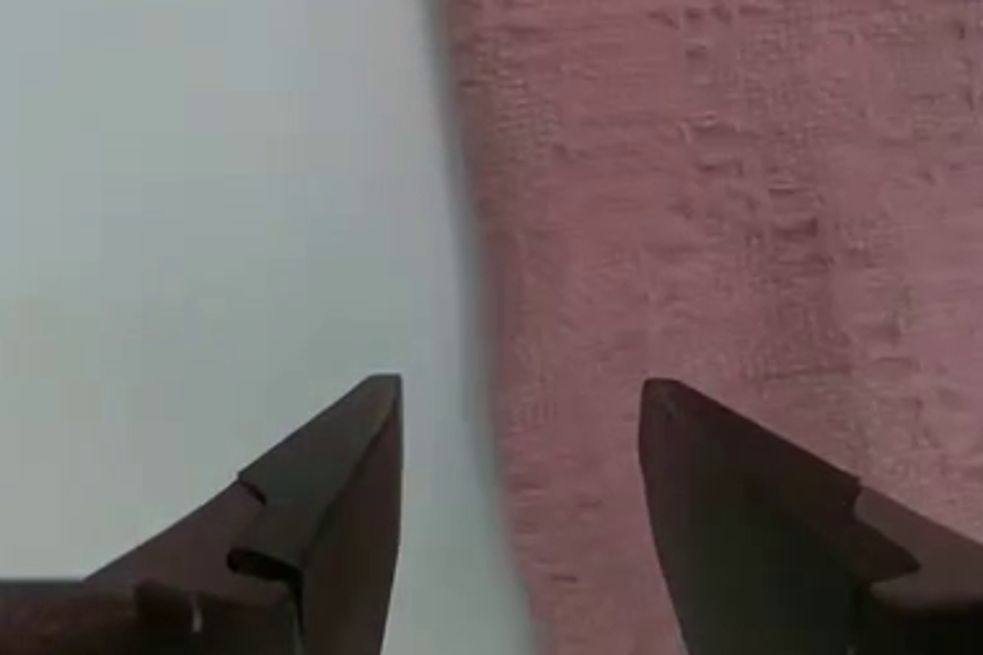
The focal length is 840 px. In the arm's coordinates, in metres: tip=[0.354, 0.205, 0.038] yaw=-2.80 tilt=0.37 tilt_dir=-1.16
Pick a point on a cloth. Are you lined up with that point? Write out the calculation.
Cloth: at (854, 29)
Going straight down, the gripper lands at: (496, 369)
Offset right in the image ≈ 0.069 m
Offset up in the image ≈ 0.066 m
Image right, in the arm's axes = (cos(yaw), sin(yaw)) = (cos(-2.80), sin(-2.80)) = (-0.942, -0.335)
Image up, in the arm's axes = (-sin(yaw), cos(yaw)) = (0.335, -0.942)
Move = offset right × image right + offset up × image up = 0.069 × (-0.942, -0.335) + 0.066 × (0.335, -0.942) = (-0.043, -0.085) m
New position = tip + move = (0.354, 0.205) + (-0.043, -0.085) = (0.311, 0.120) m
Length of the move = √((-0.043)² + (-0.085)²) = 0.095 m
Lined up (within 0.02 m)? 0.095 ≥ 0.02, so no
